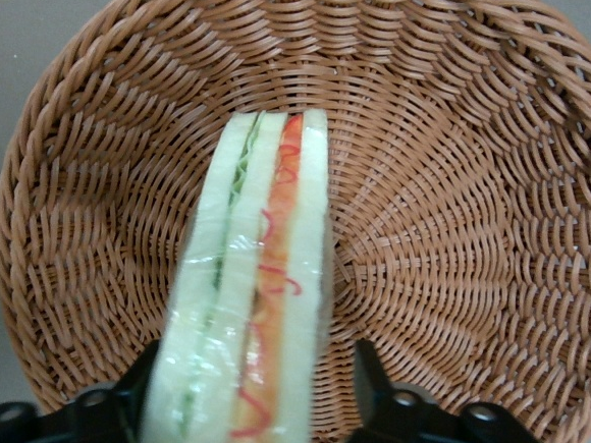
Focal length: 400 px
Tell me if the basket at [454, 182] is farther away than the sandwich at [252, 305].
yes
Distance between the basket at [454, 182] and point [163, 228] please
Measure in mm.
I get 156 mm.
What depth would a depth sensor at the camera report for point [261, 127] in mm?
That's 170 mm.
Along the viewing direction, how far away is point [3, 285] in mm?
About 180 mm from the camera.
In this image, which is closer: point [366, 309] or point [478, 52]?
Closer: point [478, 52]
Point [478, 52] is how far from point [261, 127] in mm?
Approximately 97 mm.
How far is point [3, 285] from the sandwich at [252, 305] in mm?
131 mm
